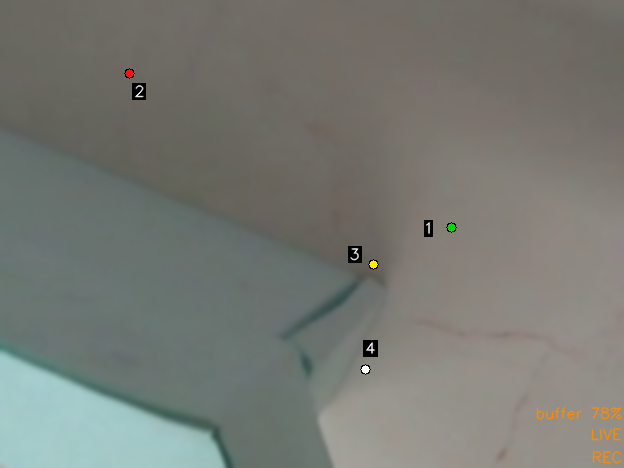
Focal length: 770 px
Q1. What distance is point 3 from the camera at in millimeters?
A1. 220 mm

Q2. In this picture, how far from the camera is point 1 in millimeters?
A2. 215 mm

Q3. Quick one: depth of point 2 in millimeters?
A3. 232 mm

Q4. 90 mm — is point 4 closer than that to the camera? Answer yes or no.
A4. no

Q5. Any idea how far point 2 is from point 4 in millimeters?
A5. 113 mm

